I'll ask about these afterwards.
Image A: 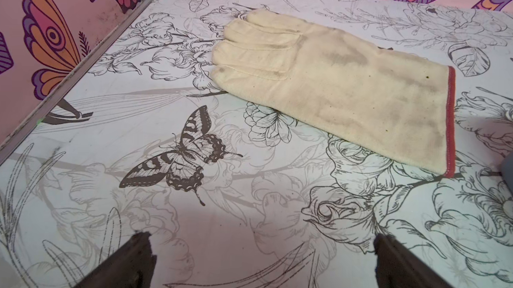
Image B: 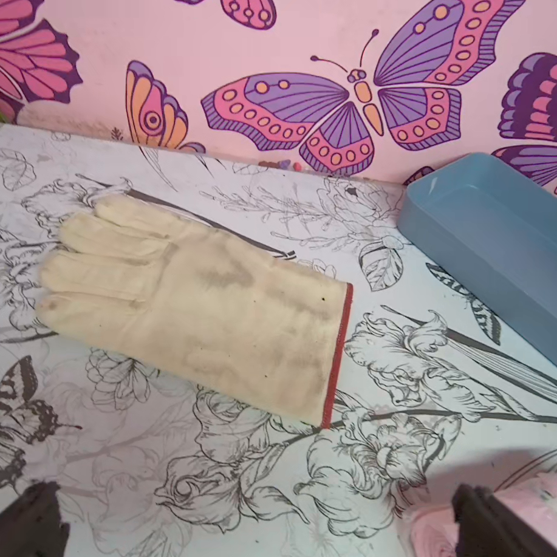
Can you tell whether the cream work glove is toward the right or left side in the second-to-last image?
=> right
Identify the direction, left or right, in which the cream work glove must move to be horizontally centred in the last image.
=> right
